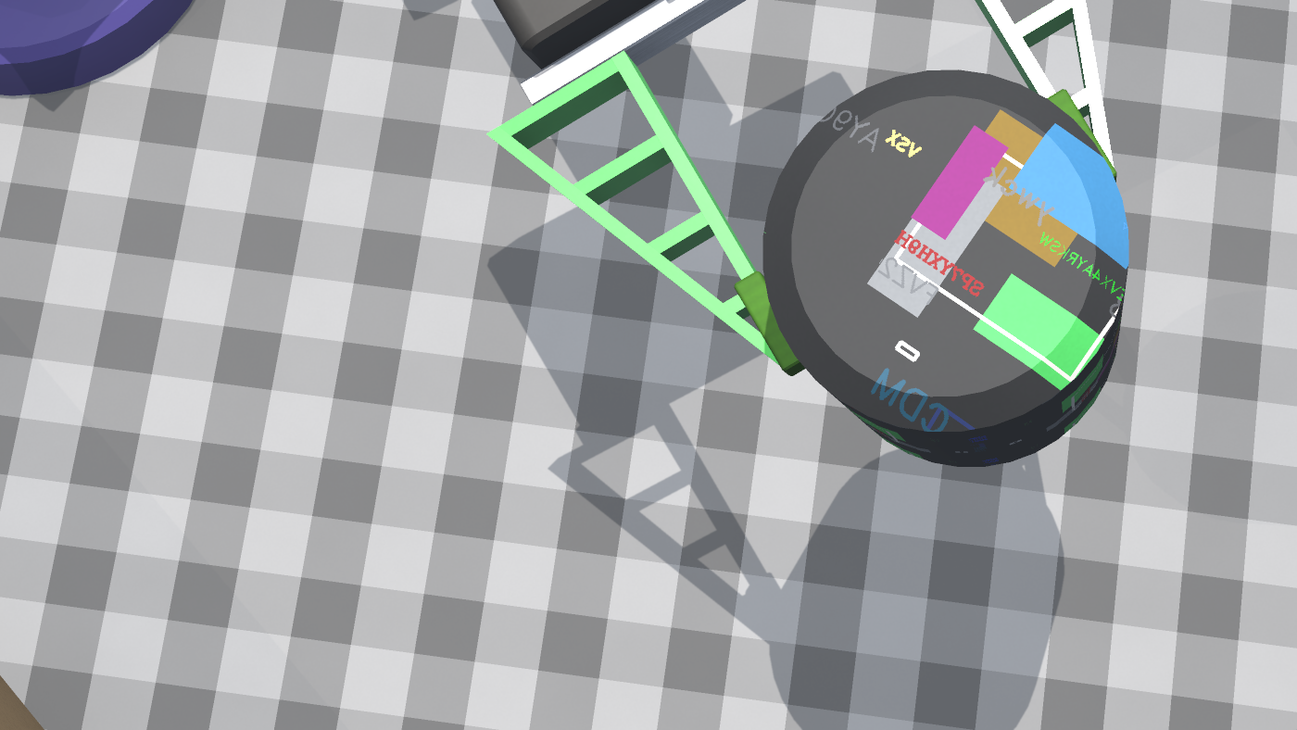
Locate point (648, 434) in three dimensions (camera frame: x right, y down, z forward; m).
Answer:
(0.000, 0.023, 0.927)

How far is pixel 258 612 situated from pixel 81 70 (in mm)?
194

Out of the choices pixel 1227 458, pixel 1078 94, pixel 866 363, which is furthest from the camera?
pixel 1227 458

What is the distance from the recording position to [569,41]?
1.937 ft

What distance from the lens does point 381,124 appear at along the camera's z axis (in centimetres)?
95.9

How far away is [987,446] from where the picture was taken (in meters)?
0.570

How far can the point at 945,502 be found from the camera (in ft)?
3.016

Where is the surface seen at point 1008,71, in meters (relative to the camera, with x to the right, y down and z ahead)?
(0.123, -0.100, 0.963)

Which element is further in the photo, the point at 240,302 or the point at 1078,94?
the point at 240,302

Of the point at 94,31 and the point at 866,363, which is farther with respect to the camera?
the point at 94,31

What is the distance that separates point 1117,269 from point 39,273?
20.41 inches

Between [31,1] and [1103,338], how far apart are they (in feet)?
1.712

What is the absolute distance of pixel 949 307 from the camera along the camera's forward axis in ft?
1.686

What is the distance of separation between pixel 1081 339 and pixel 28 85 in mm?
532

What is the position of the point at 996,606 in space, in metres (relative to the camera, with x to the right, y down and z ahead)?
(0.112, 0.078, 0.909)

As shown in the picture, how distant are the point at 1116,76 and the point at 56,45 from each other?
1.169 ft

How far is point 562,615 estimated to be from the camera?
909mm

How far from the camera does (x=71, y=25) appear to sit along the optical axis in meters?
0.932

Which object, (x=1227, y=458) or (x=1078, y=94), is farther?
(x=1227, y=458)

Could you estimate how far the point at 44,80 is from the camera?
949mm

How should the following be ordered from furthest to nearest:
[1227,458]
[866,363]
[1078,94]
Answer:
[1227,458] → [1078,94] → [866,363]

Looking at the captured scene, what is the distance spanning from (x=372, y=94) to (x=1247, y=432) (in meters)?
0.314

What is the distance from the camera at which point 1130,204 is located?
0.949 metres
